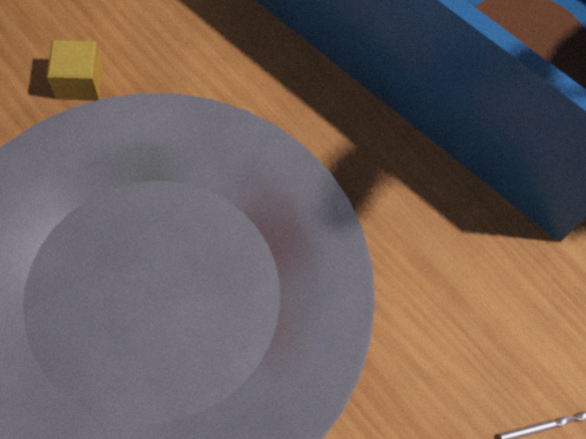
The spot at <298, 436> has a depth from the camera of 434 millimetres.
Looking through the camera, the cube @ <75, 69> is about 503 millimetres away.
The spot at <52, 137> sits 497 millimetres from the camera.
The Euclidean distance from the spot at <293, 121> to the cube @ <75, 69> measures 143 millimetres.
The distance of the spot at <479, 100> from the plate @ <145, 298> is about 229 millimetres.
From the lens, the plate @ <145, 298> is about 473 millimetres away.
Depth comparison of the spot at <479, 100> and the spot at <189, 1>: the farther is the spot at <189, 1>.
The scene depth at the spot at <275, 299> is 477 millimetres.
